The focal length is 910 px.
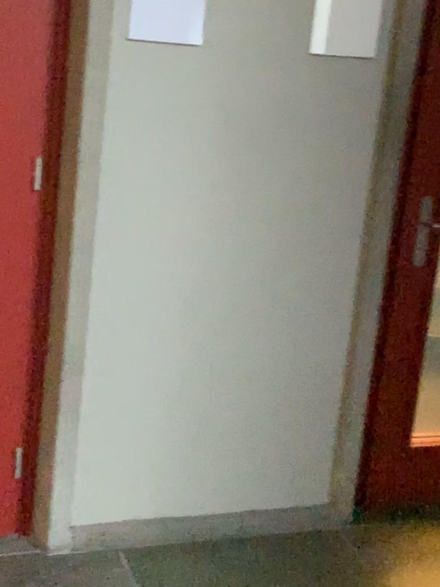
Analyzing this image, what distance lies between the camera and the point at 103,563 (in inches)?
108

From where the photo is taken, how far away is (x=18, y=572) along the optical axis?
2646mm

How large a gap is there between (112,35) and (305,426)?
1.37 metres

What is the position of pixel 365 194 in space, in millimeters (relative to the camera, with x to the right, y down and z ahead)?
(442, -301, 2780)

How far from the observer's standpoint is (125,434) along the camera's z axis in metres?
2.76

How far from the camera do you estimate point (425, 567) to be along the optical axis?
114 inches

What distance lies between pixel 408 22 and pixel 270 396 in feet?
3.98

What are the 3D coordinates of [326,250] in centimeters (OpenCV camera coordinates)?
(32, -13, 279)

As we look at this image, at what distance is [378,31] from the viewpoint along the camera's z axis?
2.63m

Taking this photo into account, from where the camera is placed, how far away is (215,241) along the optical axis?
8.72 feet

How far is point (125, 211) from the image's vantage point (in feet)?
8.31

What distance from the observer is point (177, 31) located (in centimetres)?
241

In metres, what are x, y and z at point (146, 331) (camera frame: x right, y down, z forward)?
(-0.21, 0.11, 2.67)

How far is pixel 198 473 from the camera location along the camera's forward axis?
2891 mm
